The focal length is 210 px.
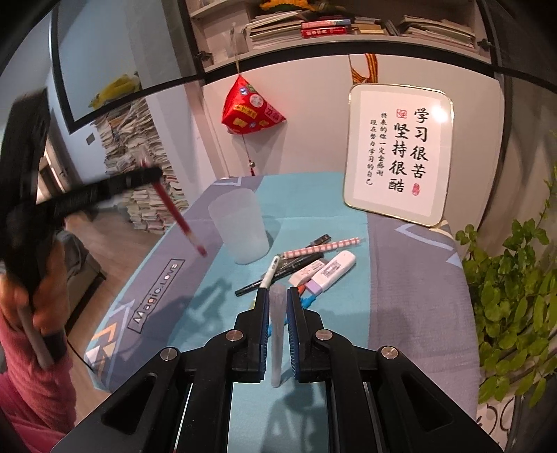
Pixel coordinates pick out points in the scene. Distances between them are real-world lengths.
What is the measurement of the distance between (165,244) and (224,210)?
20.6 centimetres

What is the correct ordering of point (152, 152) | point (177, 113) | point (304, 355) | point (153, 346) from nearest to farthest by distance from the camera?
point (304, 355), point (153, 346), point (177, 113), point (152, 152)

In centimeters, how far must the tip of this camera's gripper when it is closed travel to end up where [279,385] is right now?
13.2

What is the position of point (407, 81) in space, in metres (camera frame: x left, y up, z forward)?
(-0.374, 0.448, 0.402)

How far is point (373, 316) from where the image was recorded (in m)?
0.226

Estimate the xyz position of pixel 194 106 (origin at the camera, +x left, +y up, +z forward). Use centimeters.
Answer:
(29.9, 47.8, 63.0)

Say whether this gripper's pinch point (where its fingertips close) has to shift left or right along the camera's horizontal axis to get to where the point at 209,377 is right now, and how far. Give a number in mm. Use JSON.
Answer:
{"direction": "left", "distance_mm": 23}

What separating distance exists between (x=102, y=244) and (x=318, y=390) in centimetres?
231.1

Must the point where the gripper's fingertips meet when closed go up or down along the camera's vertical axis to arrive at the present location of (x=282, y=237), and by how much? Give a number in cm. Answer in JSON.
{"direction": "up", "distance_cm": 3.7}

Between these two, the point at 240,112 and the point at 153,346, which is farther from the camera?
the point at 240,112

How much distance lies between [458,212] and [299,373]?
887 mm

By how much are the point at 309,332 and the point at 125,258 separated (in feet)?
5.726

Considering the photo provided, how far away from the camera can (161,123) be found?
0.695 meters

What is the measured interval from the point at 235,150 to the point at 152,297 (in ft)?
2.083

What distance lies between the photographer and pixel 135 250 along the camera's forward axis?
138.9 centimetres

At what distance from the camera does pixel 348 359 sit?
2.50 inches

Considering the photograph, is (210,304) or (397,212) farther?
(397,212)

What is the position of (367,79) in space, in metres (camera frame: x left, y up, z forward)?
(-0.258, 0.448, 0.446)

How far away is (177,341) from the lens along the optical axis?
9.74 inches

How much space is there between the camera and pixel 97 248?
5.272 feet

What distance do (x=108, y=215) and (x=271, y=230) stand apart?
111.09 inches

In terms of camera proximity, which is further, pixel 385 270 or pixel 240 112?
pixel 240 112

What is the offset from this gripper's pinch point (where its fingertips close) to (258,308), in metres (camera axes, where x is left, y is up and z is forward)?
(0.010, 0.003, -0.030)

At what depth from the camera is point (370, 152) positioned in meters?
0.332

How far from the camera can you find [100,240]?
170.2 centimetres

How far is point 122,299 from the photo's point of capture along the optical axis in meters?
0.323

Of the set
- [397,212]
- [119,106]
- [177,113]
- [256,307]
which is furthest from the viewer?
[177,113]
